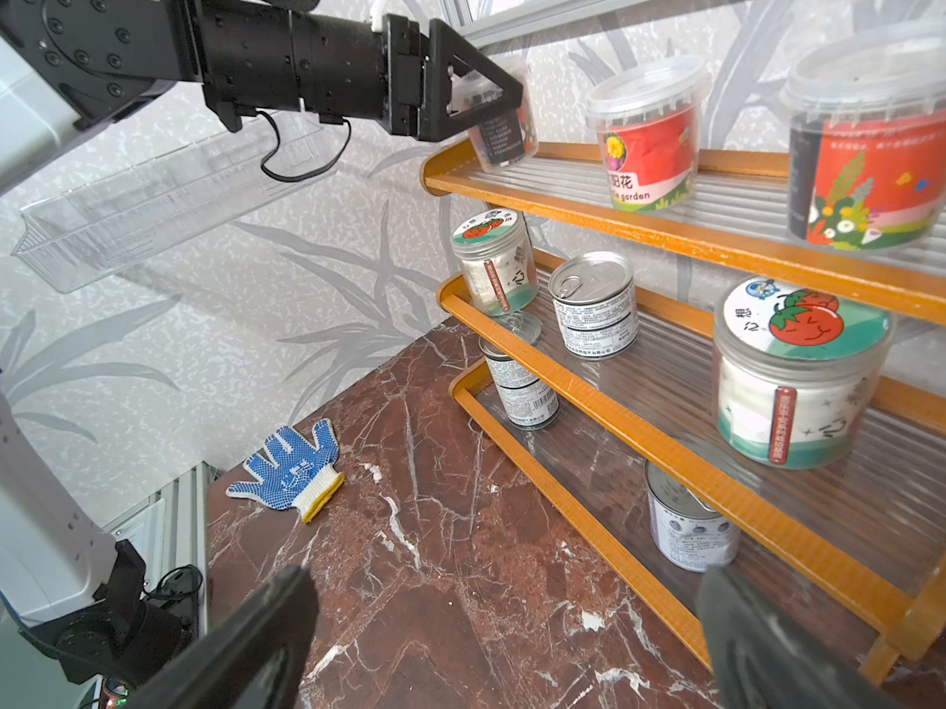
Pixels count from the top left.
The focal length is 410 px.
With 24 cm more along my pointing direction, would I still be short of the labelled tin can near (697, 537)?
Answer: No.
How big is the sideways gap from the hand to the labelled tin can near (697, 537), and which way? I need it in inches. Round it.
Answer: 6 in right.
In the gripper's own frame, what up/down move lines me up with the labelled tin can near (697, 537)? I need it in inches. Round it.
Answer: 7 in down.
